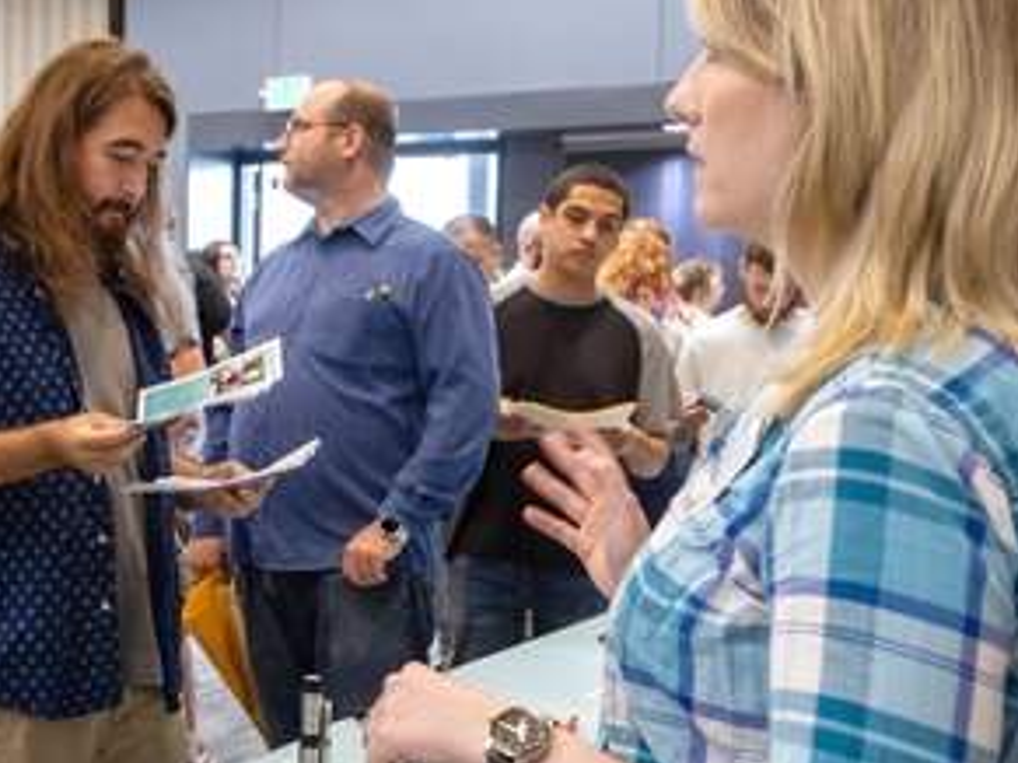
does the surface at x=774, y=180 sit further than 400 centimeters away from the lens No.
Give me the depth of the brochure in hand located at x=211, y=386. Tell me briefly. Maybe 313 centimeters.
Compare the depth of the surface at x=872, y=600 and the surface at x=43, y=631; which is closer to the camera? Answer in a sentence. The surface at x=872, y=600 is closer.
Give me the depth of the surface at x=85, y=120. Tell me briefly. Depth: 318 centimeters.
